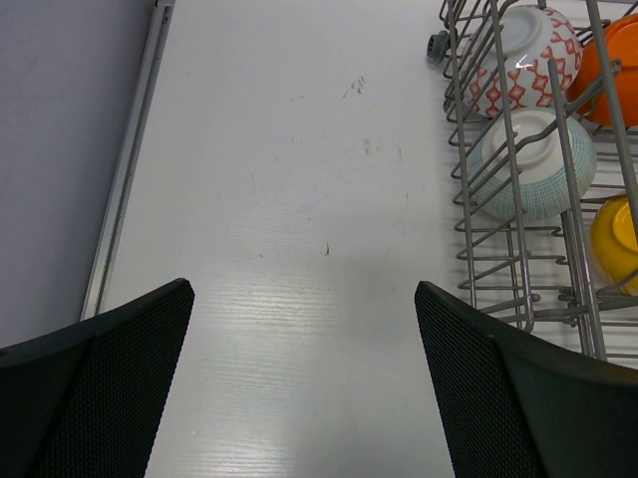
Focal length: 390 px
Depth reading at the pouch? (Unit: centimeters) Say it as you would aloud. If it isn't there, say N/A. N/A
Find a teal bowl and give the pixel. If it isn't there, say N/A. (542, 164)
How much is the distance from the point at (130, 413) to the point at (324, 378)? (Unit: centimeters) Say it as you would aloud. Twenty-nine centimetres
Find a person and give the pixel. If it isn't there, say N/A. N/A
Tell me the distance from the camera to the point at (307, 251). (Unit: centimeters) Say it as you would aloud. Forty-one centimetres
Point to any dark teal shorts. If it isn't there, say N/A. N/A
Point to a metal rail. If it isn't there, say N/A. (131, 160)
